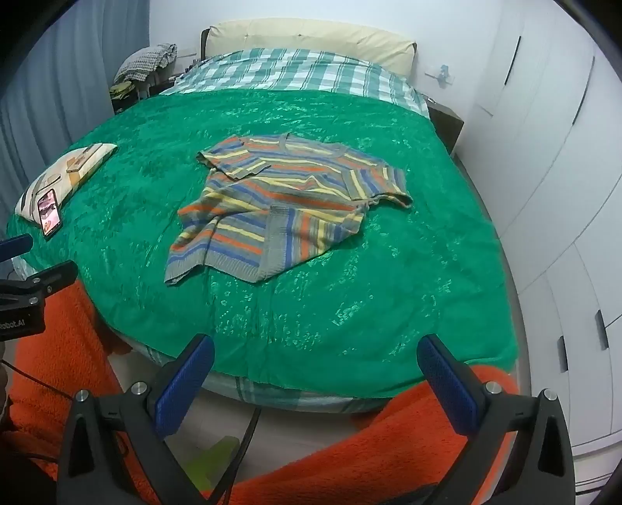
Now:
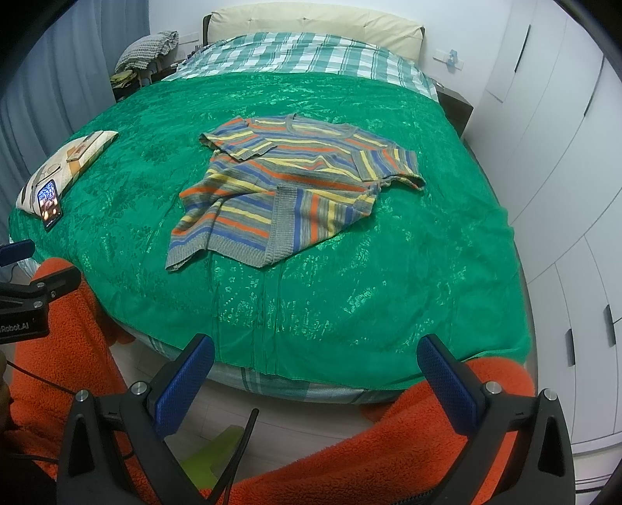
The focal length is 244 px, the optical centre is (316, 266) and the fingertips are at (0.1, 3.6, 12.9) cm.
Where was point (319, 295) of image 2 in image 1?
[309, 308]
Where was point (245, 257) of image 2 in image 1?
[240, 273]
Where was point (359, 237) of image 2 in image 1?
[347, 253]
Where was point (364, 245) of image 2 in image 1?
[352, 261]
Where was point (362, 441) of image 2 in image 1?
[351, 445]
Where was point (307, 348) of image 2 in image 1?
[298, 358]
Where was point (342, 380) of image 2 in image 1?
[332, 389]
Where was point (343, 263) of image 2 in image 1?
[331, 279]
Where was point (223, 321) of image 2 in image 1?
[219, 332]
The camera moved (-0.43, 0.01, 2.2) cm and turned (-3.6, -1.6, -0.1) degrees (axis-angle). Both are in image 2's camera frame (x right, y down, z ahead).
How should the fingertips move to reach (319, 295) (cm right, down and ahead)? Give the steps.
In image 1: (309, 308)
Lens distortion: small
Corrected for the turn = (309, 308) rotated by (3.6, 1.6, 0.1) degrees = (316, 292)
Shift in x = 316 − 319 = -3 px, too small to triangulate
Estimated depth ≈ 31.6 cm
Right of the camera = (x − centre x) × depth / focal length = (319 − 316) × 31.6 / 244 = 0.4 cm
Down from the camera = (y − centre y) × depth / focal length = (295 − 266) × 31.6 / 244 = 3.8 cm
From the fingertips = (right, down, depth) − fingertips = (0.4, 3.8, 31.6) − (0.1, 3.6, 12.9) = (0.3, 0.2, 18.7) cm
Between the fingers? no
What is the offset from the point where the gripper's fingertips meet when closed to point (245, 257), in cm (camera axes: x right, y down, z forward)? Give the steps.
In image 1: (240, 273)
Lens distortion: small
Corrected for the turn = (240, 273) rotated by (3.6, 1.6, 0.1) degrees = (247, 258)
Shift in x = 247 − 245 = 2 px, too small to triangulate
Estimated depth ≈ 32.5 cm
Right of the camera ≈ -9.8 cm
Down from the camera ≈ -1.3 cm
From the fingertips = (right, down, depth) − fingertips = (-9.8, -1.3, 32.5) − (0.1, 3.6, 12.9) = (-9.9, -4.9, 19.6) cm
Between the fingers? no
